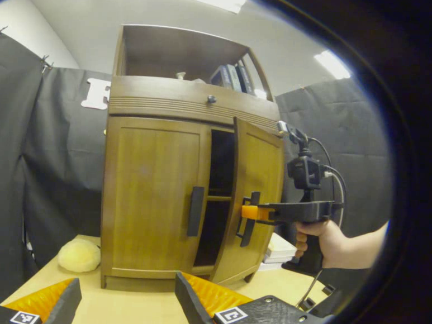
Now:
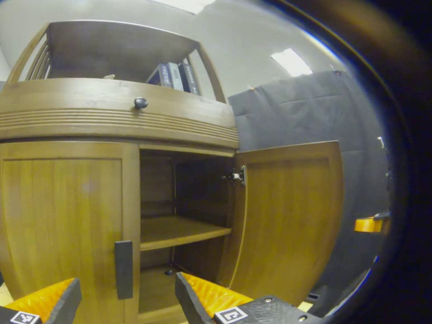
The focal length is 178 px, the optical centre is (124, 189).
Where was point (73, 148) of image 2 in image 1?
[169, 125]
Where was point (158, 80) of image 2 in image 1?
[220, 79]
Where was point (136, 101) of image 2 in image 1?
[208, 98]
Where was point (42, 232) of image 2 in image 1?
[144, 177]
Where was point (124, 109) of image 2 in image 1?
[201, 102]
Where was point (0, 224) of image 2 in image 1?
[113, 170]
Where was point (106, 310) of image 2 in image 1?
[174, 250]
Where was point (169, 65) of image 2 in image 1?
[227, 66]
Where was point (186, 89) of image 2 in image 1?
[243, 88]
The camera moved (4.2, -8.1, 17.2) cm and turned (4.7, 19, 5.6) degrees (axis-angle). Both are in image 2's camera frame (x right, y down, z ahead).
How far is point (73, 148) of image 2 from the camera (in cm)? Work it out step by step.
Match in image 1: (169, 125)
Lens distortion: too large to triangulate
Depth by eye ≈ 30.1 cm
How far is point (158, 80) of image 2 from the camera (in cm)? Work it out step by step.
Match in image 1: (220, 79)
Lens distortion: too large to triangulate
Depth by eye ≈ 54.9 cm
